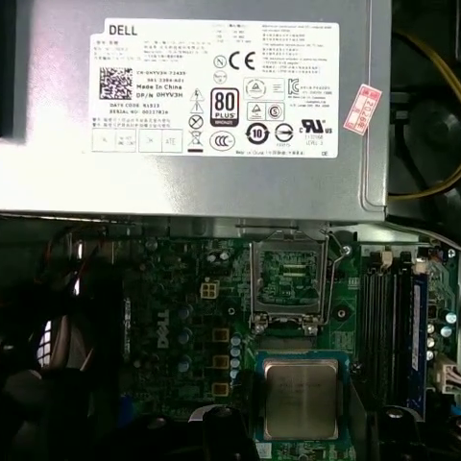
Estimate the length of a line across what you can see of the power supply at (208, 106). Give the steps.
True span ~ 11.6 cm
Opposite edges: (14, 102), (388, 111)
Apparent span = sqrt((388 - 14)**2 + (111 - 102)**2) = 374 px
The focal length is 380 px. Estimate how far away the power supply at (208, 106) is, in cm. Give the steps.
Distance = focal length * true span / apparent span = 380 * 11.6 / 374 = 11.8 cm
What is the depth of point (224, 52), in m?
0.118
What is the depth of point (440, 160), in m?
0.272
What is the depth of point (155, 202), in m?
0.118
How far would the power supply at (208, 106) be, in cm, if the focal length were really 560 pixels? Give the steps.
Distance = focal length * true span / apparent span = 560 * 11.6 / 374 = 17.4 cm
